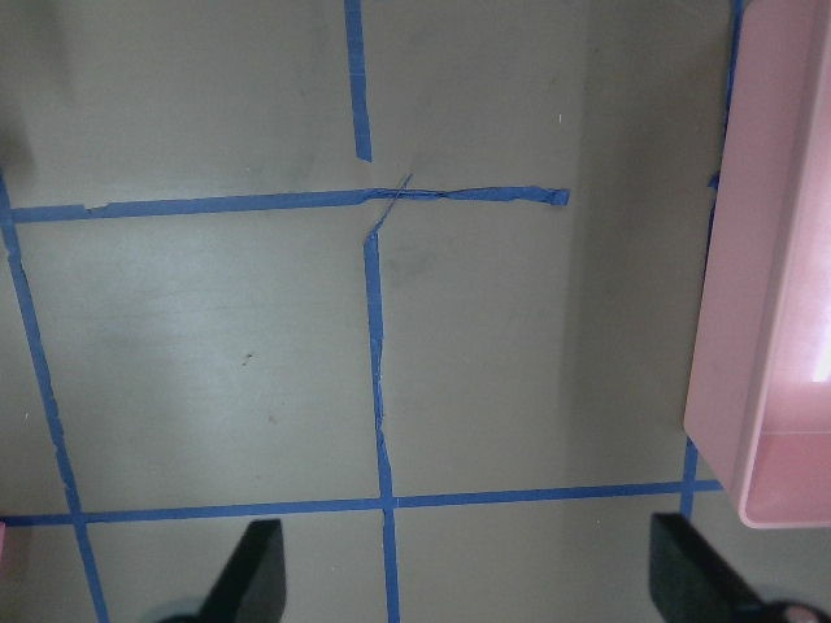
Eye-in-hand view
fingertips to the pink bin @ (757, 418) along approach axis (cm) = 18.5
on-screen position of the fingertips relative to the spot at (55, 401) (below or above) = below
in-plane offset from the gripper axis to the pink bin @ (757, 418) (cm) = right: 18.1, down: 2.2
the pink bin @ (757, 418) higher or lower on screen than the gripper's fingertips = higher
